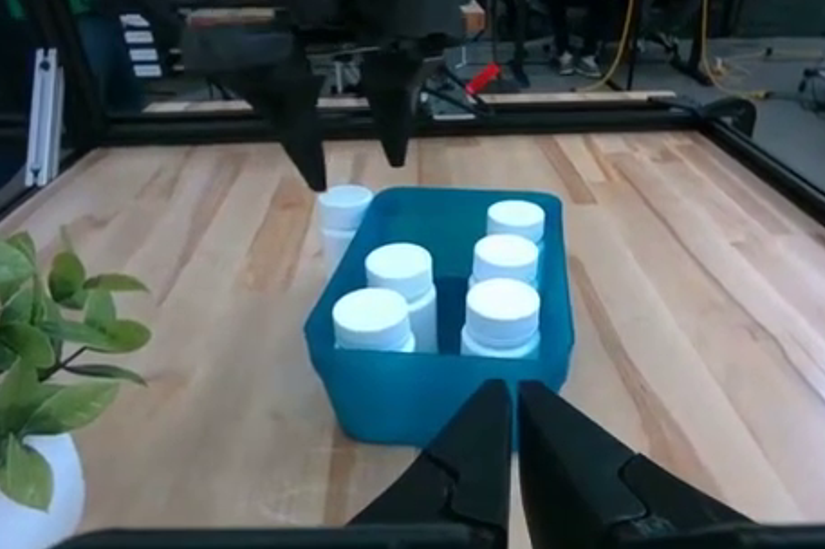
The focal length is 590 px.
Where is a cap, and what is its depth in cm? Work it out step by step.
Pixel: (398, 262)
Opposite edges: (367, 271), (432, 271)
Size in pixels = 432 − 367 = 65 px
Actual size ≈ 3.4 cm
Depth = focal length × actual size ÷ size in pixels = 590 × 3.4 ÷ 65 = 30.9 cm
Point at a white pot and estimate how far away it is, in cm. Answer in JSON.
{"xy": [17, 530], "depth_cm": 21.6}
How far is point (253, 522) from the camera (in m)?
0.266
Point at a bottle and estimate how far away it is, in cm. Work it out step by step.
Pixel: (502, 302)
Opposite edges: (466, 318), (538, 318)
Size in pixels = 538 − 466 = 72 px
Actual size ≈ 3.4 cm
Depth = focal length × actual size ÷ size in pixels = 590 × 3.4 ÷ 72 = 27.9 cm
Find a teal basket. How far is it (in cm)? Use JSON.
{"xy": [398, 392], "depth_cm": 27.4}
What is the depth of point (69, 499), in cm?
24.8
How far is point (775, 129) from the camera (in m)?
3.433
